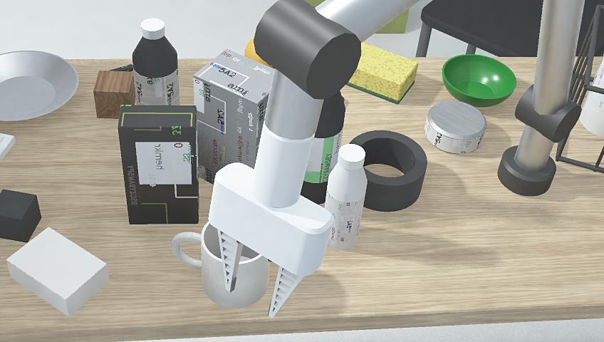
Query: Find the distance between the point at (x=568, y=72) and the point at (x=33, y=185). Give it in cm. Return JSON.
Result: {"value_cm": 67.6}
Query: How far from the camera would you say the point at (x=568, y=72) is, in cm? Return JSON.
Result: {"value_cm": 91.4}
Query: Please verify whether the lens is less than 40cm from the bottle at (x=346, y=197). Return JSON.
Result: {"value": false}
Query: What is the distance between the camera and the block at (x=113, y=92), in cm? Return JSON.
Result: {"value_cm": 108.5}
Query: Okay, how far behind the point at (x=33, y=185) does the point at (x=23, y=40) sit, in cm? Return JSON.
Result: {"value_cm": 159.3}
Query: What's the camera depth reading for the bowl at (x=478, y=80), in cm? Return JSON.
Result: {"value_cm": 123.6}
